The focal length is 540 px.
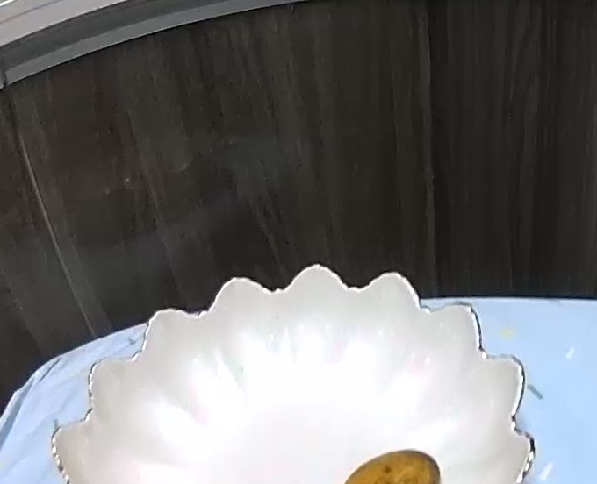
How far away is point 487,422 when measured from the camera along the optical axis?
280 millimetres

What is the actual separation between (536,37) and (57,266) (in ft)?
1.641

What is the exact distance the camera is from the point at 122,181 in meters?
0.520

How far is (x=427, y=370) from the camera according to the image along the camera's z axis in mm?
343

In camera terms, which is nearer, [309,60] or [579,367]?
[579,367]

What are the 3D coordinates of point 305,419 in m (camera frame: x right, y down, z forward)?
(0.002, 0.121, 0.360)

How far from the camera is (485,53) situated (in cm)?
50.4

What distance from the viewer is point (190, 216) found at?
56.4 centimetres

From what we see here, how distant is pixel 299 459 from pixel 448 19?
0.465m

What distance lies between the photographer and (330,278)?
1.312 feet

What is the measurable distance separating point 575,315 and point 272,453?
0.867 feet

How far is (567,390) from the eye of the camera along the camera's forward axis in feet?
1.086

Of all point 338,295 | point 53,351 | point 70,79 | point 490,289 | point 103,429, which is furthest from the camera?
point 490,289

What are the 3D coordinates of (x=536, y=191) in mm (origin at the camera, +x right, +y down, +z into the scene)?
(228, -56, 493)

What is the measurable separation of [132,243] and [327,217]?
0.738 feet

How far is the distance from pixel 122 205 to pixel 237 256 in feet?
0.476

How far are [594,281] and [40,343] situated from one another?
1.860 feet

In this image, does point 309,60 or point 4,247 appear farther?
point 309,60

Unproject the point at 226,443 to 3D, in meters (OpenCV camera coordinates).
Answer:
(-0.054, 0.135, 0.356)

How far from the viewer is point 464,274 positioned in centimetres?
66.0

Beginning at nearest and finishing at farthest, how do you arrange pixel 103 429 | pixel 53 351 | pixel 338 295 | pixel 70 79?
pixel 103 429 < pixel 338 295 < pixel 70 79 < pixel 53 351

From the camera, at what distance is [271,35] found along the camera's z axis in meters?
0.525

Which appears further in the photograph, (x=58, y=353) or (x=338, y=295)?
(x=58, y=353)
